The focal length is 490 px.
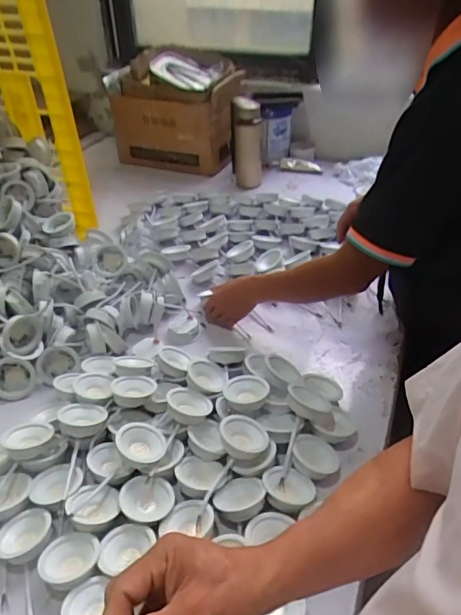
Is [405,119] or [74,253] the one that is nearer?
[405,119]

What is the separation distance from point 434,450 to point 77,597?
44.1cm

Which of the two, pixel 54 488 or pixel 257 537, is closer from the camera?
pixel 257 537

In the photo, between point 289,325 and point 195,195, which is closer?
point 289,325

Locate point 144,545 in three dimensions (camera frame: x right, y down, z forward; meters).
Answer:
(-0.108, 0.300, 0.616)

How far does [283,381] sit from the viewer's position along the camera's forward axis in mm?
784

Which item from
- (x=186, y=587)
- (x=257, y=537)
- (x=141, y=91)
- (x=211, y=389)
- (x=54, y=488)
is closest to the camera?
(x=186, y=587)

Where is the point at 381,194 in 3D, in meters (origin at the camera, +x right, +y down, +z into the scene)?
(0.209, -0.156, 0.675)

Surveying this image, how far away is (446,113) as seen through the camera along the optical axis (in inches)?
24.31

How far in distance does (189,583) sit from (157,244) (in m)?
0.990

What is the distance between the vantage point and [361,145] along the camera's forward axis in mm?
1582

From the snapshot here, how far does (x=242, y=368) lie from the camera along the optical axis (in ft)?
2.725

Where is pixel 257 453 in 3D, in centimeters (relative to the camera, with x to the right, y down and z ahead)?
(3.8, 20.4, 68.3)

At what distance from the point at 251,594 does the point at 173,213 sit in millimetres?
1108

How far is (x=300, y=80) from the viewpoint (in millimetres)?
1499

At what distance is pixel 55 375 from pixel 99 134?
1430 mm

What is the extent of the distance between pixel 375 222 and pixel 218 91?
0.933 meters

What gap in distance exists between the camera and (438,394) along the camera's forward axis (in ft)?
1.267

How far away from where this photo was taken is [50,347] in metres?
0.854

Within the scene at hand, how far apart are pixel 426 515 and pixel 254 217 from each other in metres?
1.002

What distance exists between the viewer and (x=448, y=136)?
24.84 inches

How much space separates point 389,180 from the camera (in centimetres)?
66.8

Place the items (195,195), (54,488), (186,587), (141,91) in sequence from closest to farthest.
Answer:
(186,587) < (54,488) < (195,195) < (141,91)
